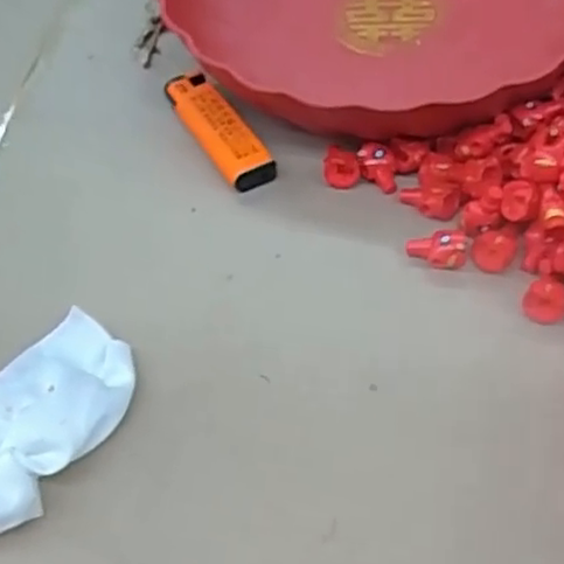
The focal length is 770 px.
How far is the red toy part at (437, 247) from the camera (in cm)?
33.7
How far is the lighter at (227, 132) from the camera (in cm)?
38.1
